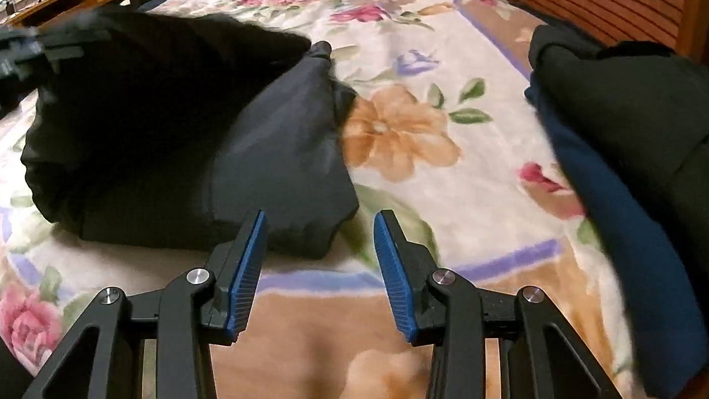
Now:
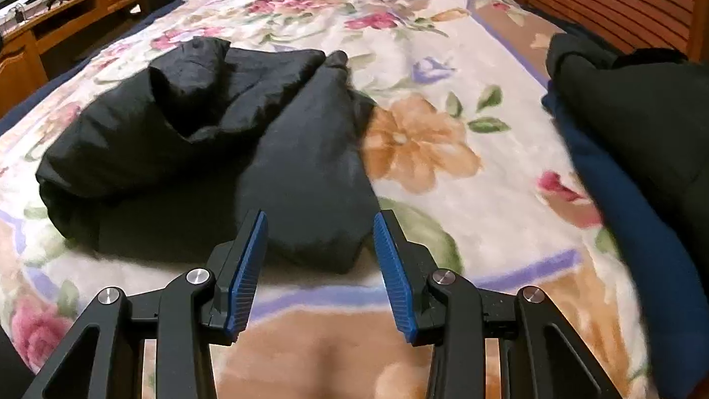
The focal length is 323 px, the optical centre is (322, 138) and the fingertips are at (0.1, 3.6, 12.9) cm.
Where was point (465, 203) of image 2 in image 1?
[443, 192]
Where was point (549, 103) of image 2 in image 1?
[532, 95]
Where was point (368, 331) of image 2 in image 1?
[341, 316]
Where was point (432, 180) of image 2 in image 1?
[411, 169]
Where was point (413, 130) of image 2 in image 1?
[393, 120]
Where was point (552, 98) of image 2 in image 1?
[535, 90]
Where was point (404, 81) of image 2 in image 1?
[387, 73]
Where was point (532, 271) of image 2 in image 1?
[510, 260]
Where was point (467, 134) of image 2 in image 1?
[448, 124]
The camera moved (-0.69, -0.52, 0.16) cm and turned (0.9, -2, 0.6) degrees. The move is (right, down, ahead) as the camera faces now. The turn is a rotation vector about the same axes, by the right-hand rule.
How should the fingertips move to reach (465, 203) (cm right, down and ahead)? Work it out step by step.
In image 1: (443, 192)
Lens distortion: small
With the camera's turn undone = (443, 192) rotated by (-0.9, 2, -0.6) degrees = (457, 197)
Parallax in x = 457 - 465 = -8 px, too small to triangulate
Depth by eye ≈ 19.4 cm
Right of the camera ≈ 9.4 cm
Down from the camera ≈ 4.3 cm
From the fingertips = (right, down, depth) - fingertips = (9.4, 4.3, 19.4) - (0.1, 3.6, 12.9) = (9.3, 0.7, 6.5) cm
Would closing now pinch that exact spot? no
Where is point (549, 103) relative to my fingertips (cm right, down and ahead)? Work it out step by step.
In image 1: (532, 95)
Lens distortion: too large to triangulate
Depth by eye ≈ 25.5 cm
Right of the camera ≈ 22.1 cm
Down from the camera ≈ -3.5 cm
From the fingertips = (right, down, depth) - fingertips = (22.1, -3.5, 25.5) - (0.1, 3.6, 12.9) = (22.0, -7.1, 12.6) cm
Would closing now pinch that exact spot? no
